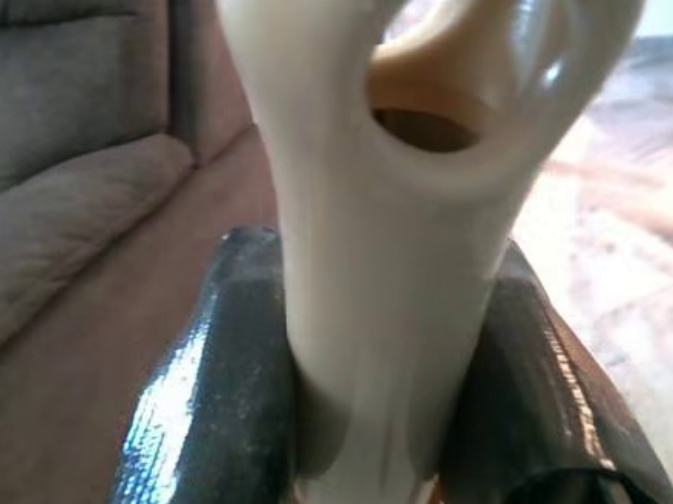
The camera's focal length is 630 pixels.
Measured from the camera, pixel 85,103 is 844mm away.
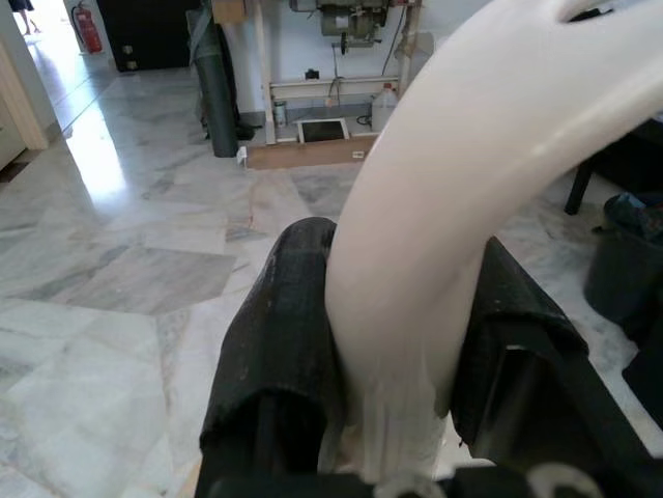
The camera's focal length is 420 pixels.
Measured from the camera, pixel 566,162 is 69mm away.
